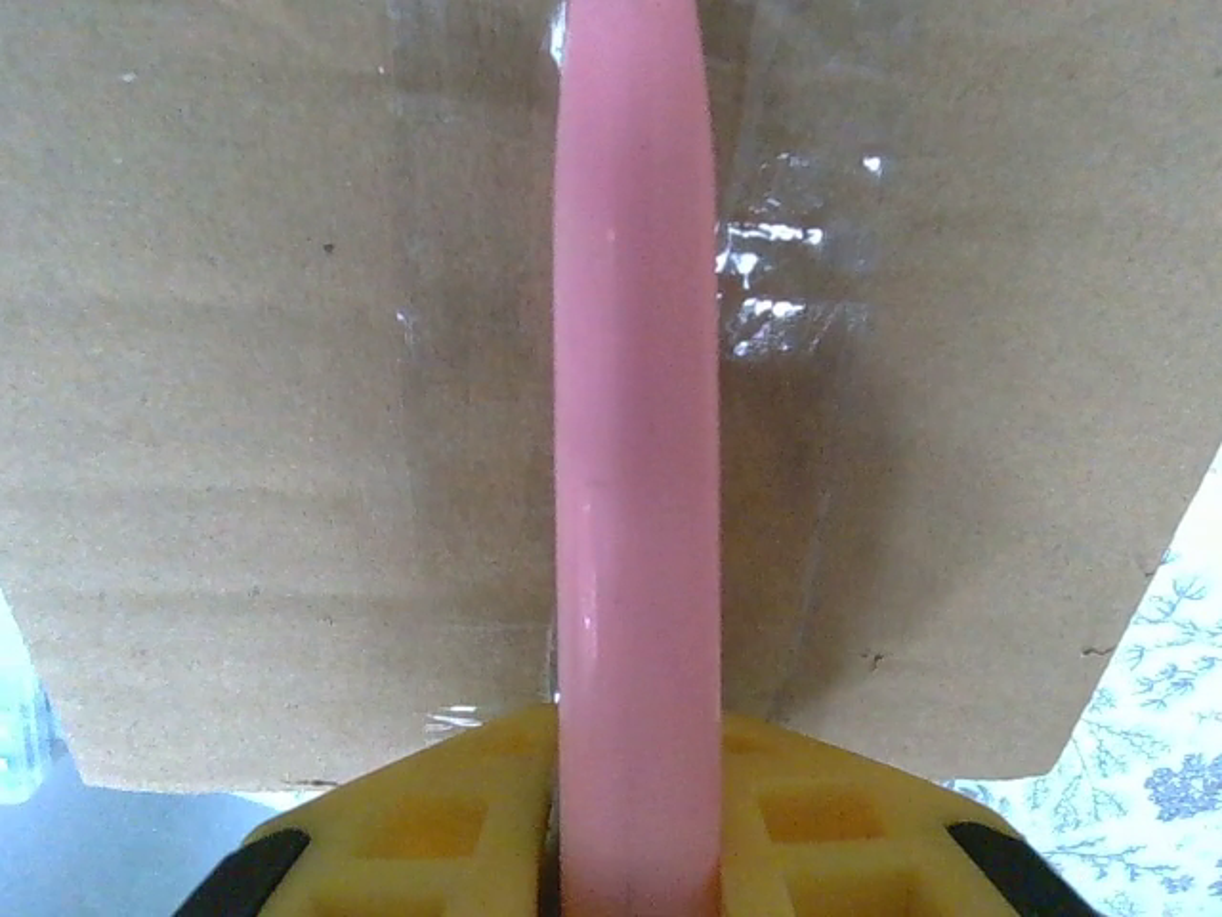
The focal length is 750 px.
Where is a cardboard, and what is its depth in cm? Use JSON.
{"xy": [277, 501], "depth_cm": 9.0}
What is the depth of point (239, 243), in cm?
7.6
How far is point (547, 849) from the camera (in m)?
0.07
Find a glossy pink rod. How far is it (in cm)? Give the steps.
Location: (638, 558)
Edges: (556, 459), (716, 457)
Span in pixels = √((716 − 556)² + (459 − 457)²) = 160 px
True span ≈ 1.2 cm
Depth = focal length × true span / span in pixels = 750 × 1.2 / 160 = 5.6 cm
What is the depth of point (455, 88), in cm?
7.1
